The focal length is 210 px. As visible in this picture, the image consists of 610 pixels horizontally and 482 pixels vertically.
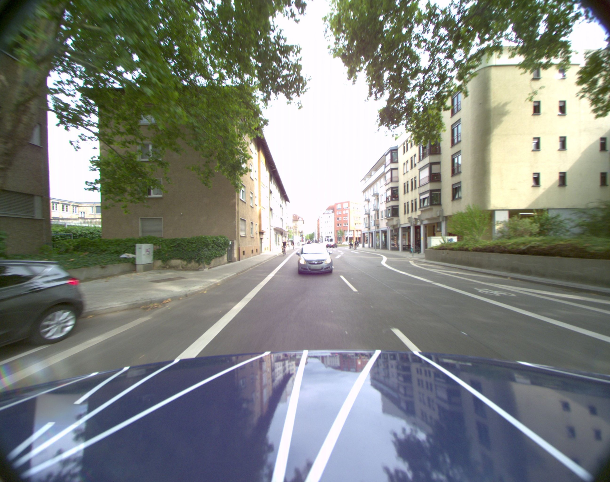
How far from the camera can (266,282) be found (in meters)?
9.25

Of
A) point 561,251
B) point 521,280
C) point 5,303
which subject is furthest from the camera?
point 521,280

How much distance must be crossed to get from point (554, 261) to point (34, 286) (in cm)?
1421

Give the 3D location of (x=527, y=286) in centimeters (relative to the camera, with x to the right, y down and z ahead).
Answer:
(805, 158, 779)

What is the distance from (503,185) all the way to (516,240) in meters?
7.59

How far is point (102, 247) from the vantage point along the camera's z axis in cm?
1108

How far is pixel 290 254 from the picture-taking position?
26.6 m

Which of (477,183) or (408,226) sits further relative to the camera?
(408,226)

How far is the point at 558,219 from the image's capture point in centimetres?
1351

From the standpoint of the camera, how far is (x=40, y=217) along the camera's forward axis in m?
11.2

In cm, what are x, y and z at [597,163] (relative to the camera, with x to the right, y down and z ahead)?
(2187, -595, 1607)

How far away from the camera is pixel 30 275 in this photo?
348cm

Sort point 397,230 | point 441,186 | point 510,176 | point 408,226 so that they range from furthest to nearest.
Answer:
point 397,230, point 408,226, point 441,186, point 510,176

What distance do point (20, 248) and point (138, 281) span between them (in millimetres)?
7032

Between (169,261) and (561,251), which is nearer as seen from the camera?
(561,251)

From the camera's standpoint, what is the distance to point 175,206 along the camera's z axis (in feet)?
53.2

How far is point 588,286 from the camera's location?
688 cm

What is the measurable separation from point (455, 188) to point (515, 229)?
8.95 m

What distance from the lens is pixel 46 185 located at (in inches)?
447

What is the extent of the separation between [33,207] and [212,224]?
865 cm

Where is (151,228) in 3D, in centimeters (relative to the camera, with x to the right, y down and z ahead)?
(-1180, -112, 1634)

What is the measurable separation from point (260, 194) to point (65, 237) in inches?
787

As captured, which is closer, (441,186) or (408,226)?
(441,186)
